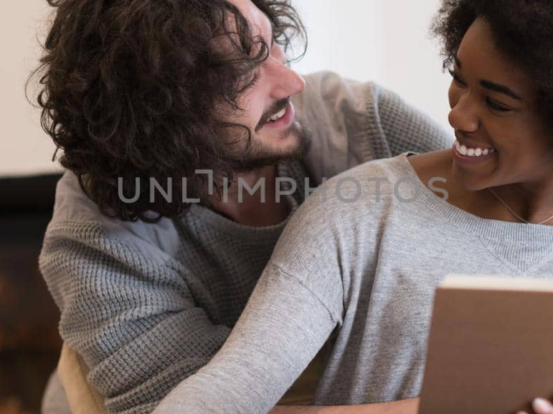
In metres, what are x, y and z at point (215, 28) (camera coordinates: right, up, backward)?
(-0.08, 0.24, -1.45)

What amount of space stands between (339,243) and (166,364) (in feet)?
0.90

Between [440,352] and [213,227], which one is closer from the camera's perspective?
[440,352]

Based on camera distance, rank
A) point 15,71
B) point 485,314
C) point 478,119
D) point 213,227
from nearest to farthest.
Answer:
point 485,314 < point 478,119 < point 213,227 < point 15,71

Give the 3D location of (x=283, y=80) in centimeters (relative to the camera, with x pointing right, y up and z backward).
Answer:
(1, 18, -152)

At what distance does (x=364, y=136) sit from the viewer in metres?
1.70

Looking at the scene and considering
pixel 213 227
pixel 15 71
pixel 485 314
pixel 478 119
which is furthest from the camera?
pixel 15 71

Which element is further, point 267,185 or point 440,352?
point 267,185

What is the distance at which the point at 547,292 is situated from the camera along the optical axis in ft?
3.33

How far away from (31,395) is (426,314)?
1.52 meters

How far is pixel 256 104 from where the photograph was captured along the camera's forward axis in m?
1.50

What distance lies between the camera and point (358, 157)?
1697mm

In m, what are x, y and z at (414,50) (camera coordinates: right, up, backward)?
(0.33, 0.38, -2.59)

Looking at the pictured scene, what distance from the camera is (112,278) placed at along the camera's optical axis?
4.75 ft

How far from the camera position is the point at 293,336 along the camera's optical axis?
4.11ft

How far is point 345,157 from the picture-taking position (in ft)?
5.57

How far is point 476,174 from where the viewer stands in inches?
52.8

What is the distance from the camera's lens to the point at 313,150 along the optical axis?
168cm

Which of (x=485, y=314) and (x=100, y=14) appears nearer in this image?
(x=485, y=314)

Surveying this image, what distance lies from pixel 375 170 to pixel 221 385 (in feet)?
1.41

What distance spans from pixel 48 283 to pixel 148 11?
16.4 inches

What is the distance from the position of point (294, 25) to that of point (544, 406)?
2.76 ft

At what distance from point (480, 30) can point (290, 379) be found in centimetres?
48
